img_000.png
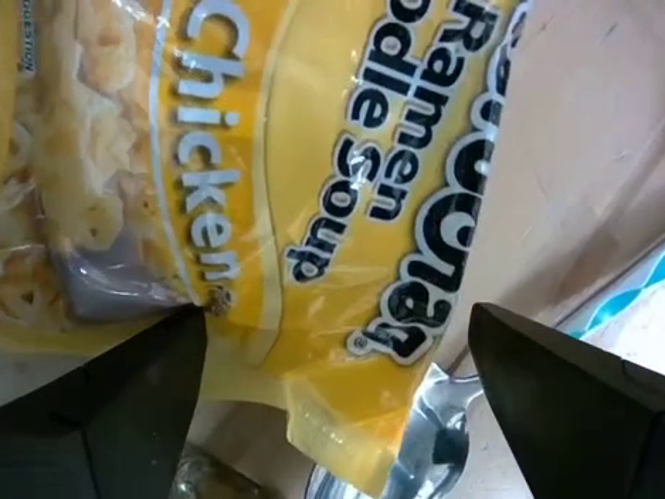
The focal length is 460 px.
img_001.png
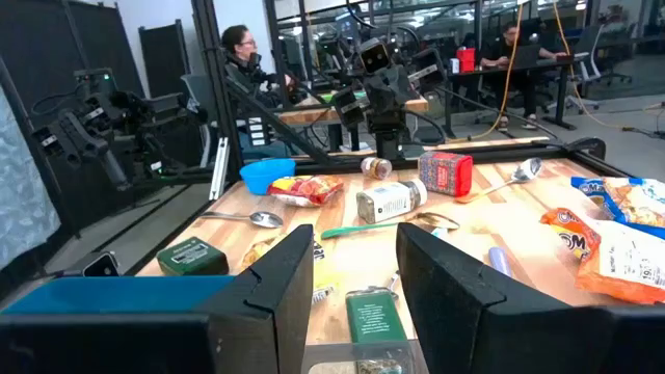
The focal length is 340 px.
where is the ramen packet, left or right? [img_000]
Left.
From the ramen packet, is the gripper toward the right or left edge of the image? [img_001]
Left.
